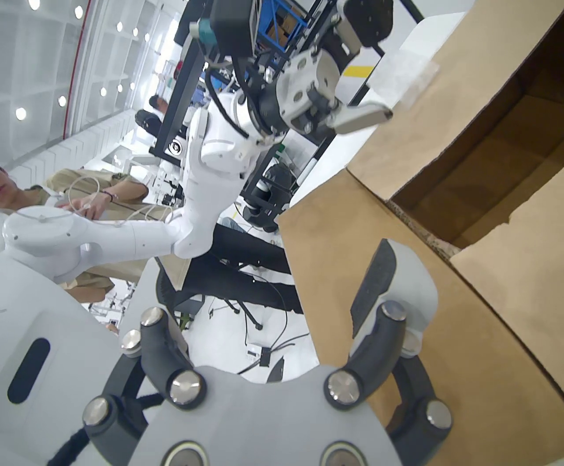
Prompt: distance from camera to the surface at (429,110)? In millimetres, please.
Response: Roughly 202 millimetres.

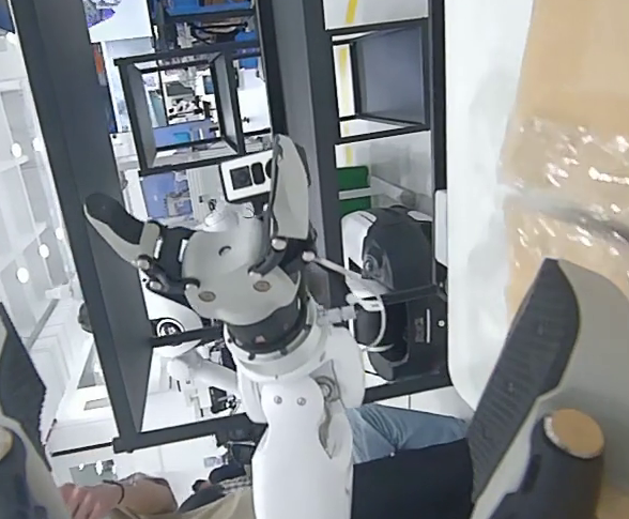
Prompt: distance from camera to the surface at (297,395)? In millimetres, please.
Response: Roughly 397 millimetres.

